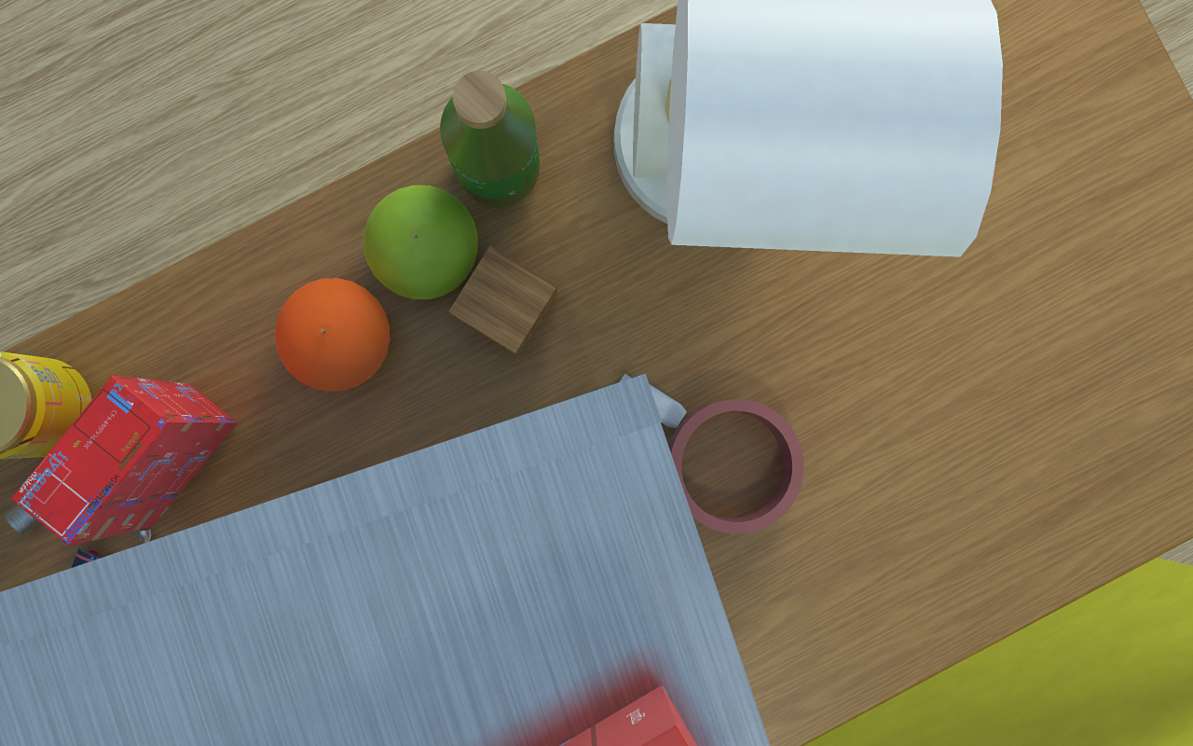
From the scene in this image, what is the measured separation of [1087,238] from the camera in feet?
3.638

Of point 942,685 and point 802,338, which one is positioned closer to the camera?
point 802,338

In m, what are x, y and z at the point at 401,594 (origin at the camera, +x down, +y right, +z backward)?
(0.073, -0.064, -0.506)

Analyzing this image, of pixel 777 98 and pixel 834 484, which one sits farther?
pixel 834 484

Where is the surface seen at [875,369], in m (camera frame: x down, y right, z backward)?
(-0.002, 0.200, -1.103)

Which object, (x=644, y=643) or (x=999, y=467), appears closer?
(x=644, y=643)

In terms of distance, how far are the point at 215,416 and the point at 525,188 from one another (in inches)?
10.37

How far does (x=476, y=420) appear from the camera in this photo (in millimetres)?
1097

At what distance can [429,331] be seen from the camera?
3.603 ft

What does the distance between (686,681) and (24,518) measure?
70.5cm

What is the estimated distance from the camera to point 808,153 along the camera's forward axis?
0.515m

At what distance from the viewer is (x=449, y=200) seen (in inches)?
41.18

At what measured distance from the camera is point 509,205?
110.1cm

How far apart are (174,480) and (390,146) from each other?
0.875 m

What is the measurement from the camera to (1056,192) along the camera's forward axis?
111.0 cm

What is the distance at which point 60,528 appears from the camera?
2.967 feet

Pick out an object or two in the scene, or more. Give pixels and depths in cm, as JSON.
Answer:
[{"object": "bottle", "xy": [490, 140], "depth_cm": 92.3}, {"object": "block", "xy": [503, 300], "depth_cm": 104.6}]
